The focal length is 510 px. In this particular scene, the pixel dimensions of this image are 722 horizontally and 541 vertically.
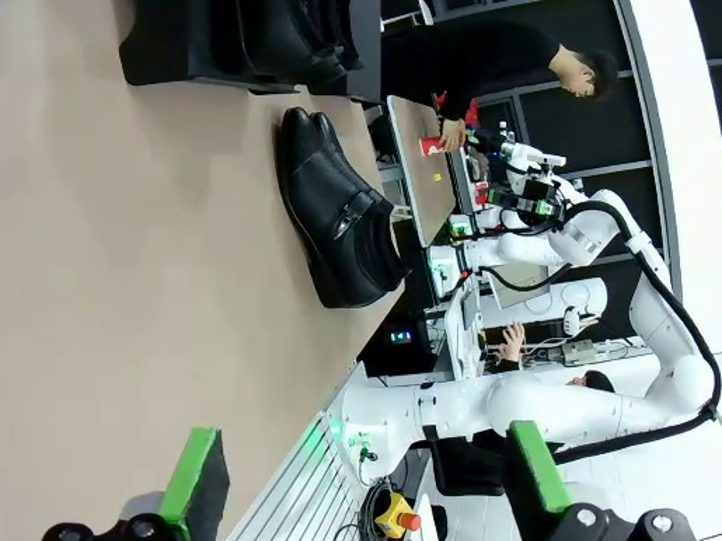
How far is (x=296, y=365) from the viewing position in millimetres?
574

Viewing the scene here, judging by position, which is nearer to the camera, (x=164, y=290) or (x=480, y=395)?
(x=164, y=290)

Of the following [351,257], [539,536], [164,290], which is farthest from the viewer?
[351,257]

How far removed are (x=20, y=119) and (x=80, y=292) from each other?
124 mm

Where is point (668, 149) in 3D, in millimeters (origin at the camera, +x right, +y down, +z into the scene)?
(2731, -1117, 3891)

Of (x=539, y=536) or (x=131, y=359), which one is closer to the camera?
(x=539, y=536)

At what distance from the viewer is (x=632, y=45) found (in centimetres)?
383.6

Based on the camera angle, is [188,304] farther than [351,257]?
No

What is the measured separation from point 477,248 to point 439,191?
0.51 meters

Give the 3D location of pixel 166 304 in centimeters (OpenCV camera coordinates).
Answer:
(-15.6, 2.6, 38.8)

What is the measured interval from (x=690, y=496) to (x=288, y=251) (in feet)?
10.97

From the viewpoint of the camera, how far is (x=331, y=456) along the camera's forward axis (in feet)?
2.96

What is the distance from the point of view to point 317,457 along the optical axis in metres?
0.85

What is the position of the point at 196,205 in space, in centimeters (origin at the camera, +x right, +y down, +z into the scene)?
(-15.1, -6.1, 45.1)

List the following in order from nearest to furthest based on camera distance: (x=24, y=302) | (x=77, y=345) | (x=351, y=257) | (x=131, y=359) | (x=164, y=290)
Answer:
1. (x=24, y=302)
2. (x=77, y=345)
3. (x=131, y=359)
4. (x=164, y=290)
5. (x=351, y=257)

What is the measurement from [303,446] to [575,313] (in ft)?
8.87

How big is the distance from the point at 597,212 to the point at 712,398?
1.439 ft

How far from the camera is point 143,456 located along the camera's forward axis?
0.33m

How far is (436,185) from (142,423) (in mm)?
2190

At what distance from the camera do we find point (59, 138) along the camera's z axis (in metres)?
0.30

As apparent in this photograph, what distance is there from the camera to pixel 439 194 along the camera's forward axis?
2.42 m

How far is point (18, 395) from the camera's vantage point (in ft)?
0.80

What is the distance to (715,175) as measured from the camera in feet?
12.46
